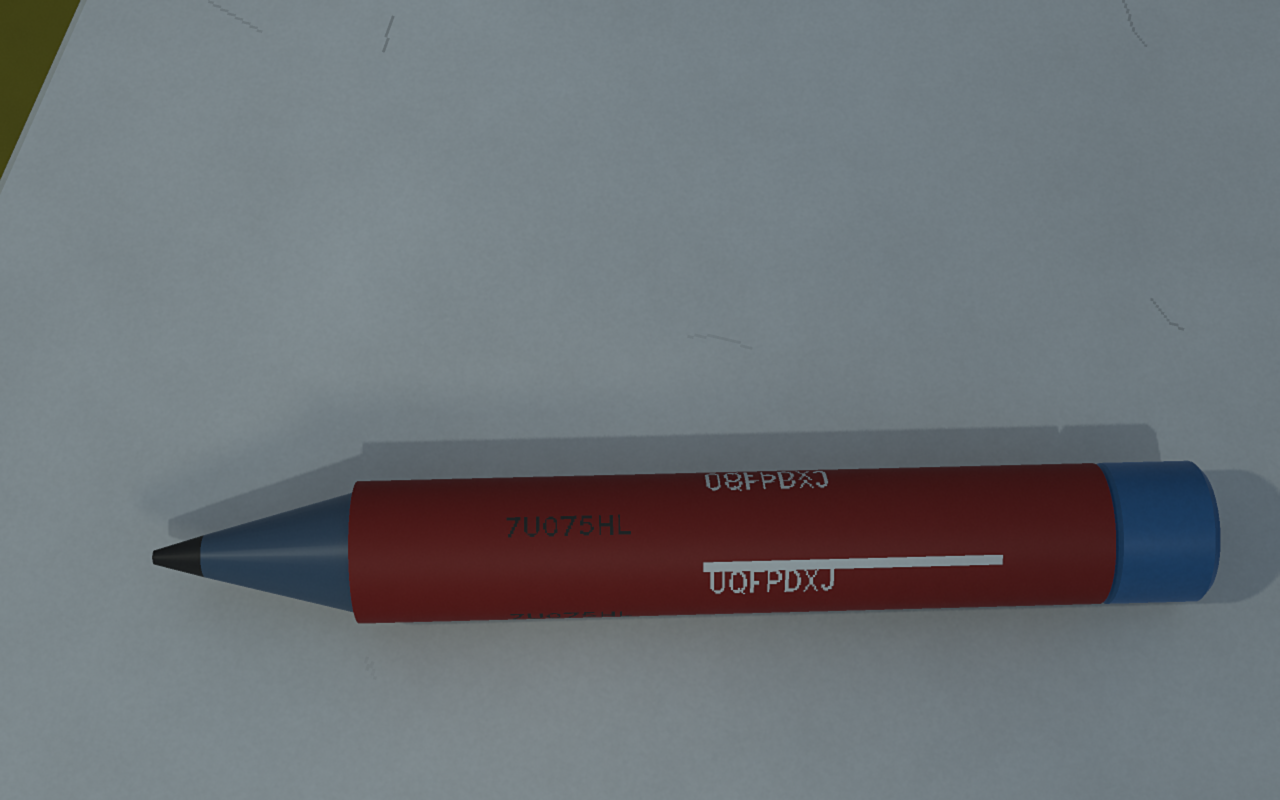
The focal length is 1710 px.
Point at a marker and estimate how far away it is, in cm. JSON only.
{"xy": [732, 542], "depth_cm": 21.3}
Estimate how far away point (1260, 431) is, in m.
0.239
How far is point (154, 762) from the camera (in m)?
0.220
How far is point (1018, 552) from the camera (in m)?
0.214
